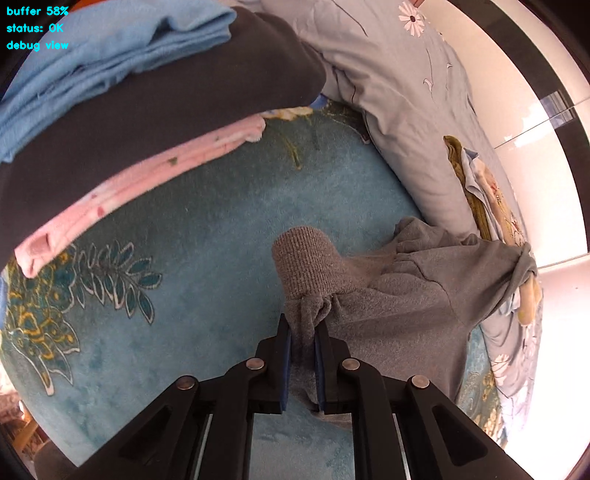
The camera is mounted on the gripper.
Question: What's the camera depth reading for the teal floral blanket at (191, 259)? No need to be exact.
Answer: The distance between the lens and the teal floral blanket at (191, 259) is 19cm.

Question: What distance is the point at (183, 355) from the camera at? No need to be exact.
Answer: The picture puts the point at (183, 355) at a depth of 17cm.

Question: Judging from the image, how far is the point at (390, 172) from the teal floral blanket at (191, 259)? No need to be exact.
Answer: Measured point to point, the point at (390, 172) and the teal floral blanket at (191, 259) are 32cm apart.

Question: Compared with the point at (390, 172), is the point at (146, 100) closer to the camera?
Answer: yes

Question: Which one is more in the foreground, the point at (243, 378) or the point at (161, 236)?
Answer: Of the point at (243, 378) and the point at (161, 236), the lower depth value goes to the point at (243, 378).

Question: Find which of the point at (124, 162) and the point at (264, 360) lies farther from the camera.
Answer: Of the point at (124, 162) and the point at (264, 360), the one sitting further away is the point at (124, 162).

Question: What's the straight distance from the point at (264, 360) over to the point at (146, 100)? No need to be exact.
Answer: Measured point to point, the point at (264, 360) and the point at (146, 100) are 17cm apart.

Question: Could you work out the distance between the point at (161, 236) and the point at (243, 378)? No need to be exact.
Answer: The direct distance between the point at (161, 236) and the point at (243, 378) works out to 17cm.

